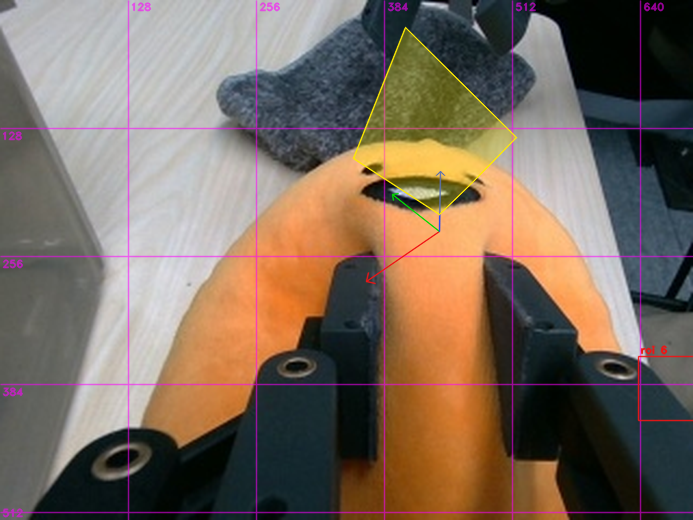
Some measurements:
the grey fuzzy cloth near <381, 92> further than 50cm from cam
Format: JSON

{"answer": false}

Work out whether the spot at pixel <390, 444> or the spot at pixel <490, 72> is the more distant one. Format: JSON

{"answer": "spot at pixel <490, 72>"}

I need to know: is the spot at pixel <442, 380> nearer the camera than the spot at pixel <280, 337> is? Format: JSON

{"answer": true}

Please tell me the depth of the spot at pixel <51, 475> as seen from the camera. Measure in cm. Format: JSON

{"answer_cm": 17.2}

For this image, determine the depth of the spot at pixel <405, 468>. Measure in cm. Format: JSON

{"answer_cm": 7.8}

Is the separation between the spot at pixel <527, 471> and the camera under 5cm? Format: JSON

{"answer": false}

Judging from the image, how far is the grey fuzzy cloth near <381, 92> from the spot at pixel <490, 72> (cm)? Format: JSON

{"answer_cm": 7.9}

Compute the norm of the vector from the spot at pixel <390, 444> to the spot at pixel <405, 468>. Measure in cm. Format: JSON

{"answer_cm": 0.5}

